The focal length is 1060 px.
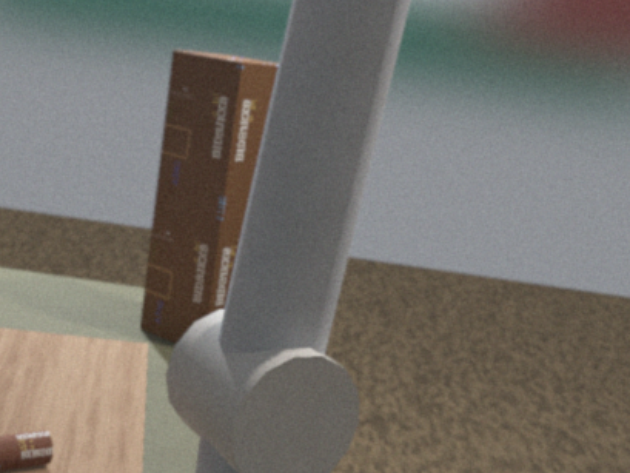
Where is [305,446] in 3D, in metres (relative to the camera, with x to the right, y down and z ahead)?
(-0.004, 0.083, 0.420)

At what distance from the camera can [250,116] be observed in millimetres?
779

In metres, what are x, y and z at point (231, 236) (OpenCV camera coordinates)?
(-0.062, 0.000, 0.793)

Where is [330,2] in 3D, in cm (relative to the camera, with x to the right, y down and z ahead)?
(0.6, -8.7, 40.0)

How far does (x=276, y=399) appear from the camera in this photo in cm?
40.7

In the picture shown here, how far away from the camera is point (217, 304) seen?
799 mm

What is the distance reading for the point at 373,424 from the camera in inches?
113.20

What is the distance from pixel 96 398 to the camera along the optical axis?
2.207 feet

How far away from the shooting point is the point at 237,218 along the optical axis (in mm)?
794

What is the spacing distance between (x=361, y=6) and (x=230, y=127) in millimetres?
379

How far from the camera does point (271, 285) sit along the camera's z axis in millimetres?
413

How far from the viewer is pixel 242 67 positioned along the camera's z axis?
760mm

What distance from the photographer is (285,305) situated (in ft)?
1.357
